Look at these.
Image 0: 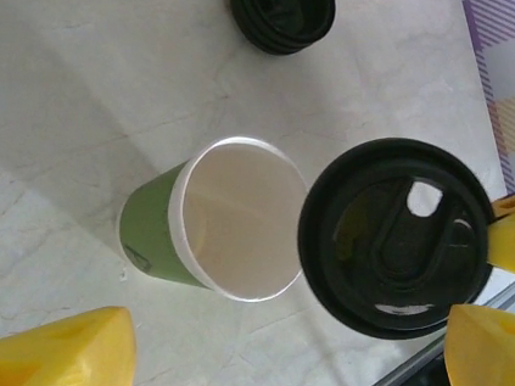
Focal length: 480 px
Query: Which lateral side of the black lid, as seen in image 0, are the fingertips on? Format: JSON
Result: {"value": "left"}
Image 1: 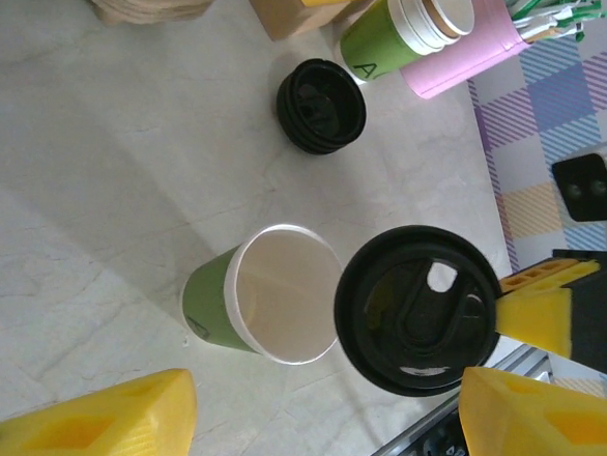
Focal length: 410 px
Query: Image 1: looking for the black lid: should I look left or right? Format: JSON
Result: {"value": "right"}
